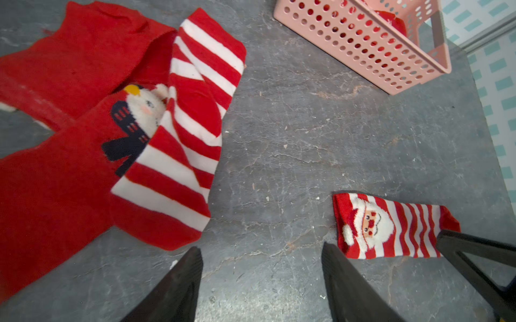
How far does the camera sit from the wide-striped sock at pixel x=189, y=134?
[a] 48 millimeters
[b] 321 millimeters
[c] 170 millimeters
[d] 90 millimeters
[c]
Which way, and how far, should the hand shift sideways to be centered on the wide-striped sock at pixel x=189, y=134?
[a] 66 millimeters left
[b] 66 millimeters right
[a]
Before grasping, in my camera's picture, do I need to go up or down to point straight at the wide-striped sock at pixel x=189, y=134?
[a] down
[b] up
[b]
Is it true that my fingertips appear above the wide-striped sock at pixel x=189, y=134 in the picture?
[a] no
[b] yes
[a]
